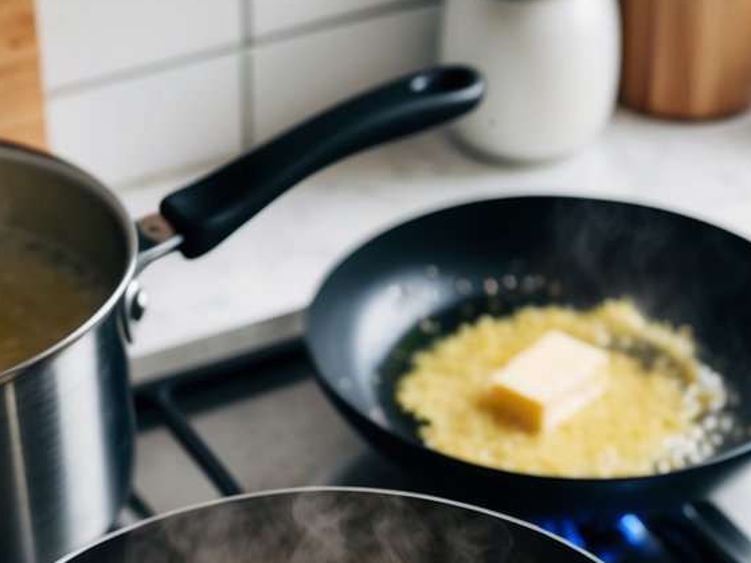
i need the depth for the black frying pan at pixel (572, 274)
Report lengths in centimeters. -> 134.4 centimeters.
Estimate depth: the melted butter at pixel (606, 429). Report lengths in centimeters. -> 125.0 centimeters.
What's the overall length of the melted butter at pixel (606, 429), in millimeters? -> 149 millimeters.
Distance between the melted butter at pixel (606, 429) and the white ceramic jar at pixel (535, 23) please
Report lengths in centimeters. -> 25.4 centimeters.
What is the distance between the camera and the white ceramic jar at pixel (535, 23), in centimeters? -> 139.5 centimeters.
